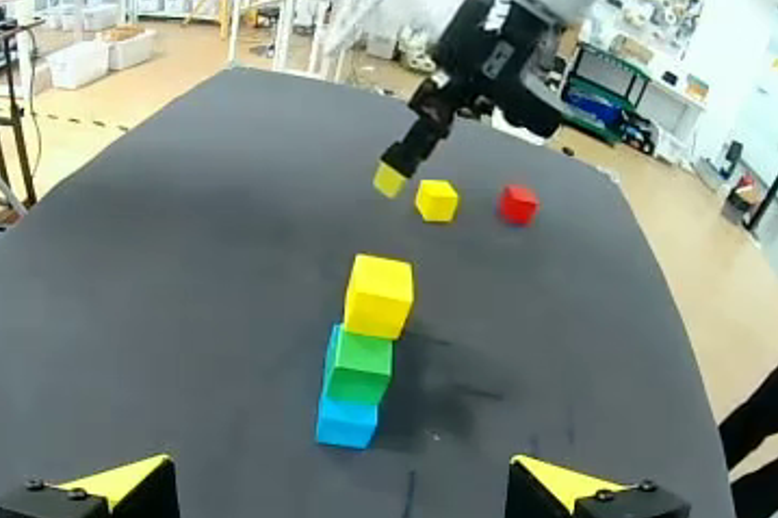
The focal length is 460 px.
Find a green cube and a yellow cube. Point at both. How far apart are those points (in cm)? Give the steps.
Green cube: at (356, 360), depth: about 23.3 cm
Yellow cube: at (380, 285), depth: about 23.1 cm
Difference across the image: about 4.0 cm
Depth difference = 23.3 - 23.1 = 0.2 cm
Distance = sqrt(difference across the image^2 + depth difference^2) = sqrt(4.0^2 + 0.2^2) = 4.0 cm
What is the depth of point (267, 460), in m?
0.244
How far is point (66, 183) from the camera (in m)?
0.392
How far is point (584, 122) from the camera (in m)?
2.945
